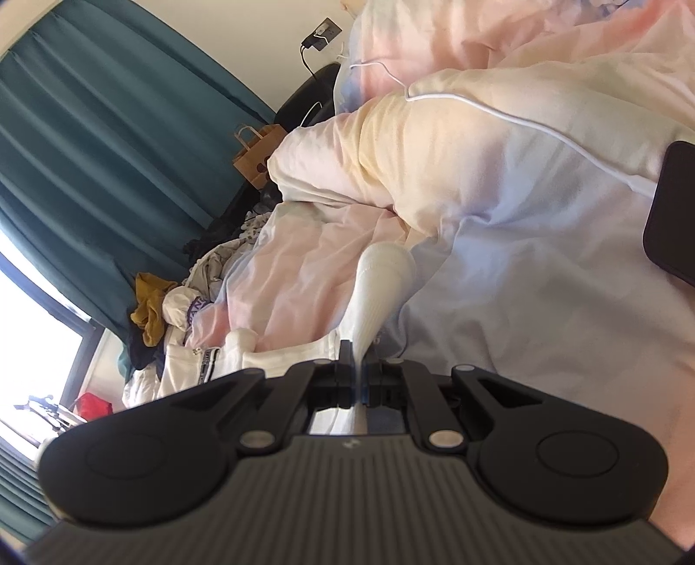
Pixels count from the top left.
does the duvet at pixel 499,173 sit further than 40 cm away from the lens nope
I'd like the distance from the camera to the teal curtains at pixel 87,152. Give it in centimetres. It's about 107.6 cm away.
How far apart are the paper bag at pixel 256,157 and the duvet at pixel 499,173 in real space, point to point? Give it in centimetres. Approximately 131.3 cm.
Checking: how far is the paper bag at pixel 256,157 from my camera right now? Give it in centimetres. Its depth is about 133.3 cm.
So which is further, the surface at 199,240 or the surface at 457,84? The surface at 199,240 is further away.
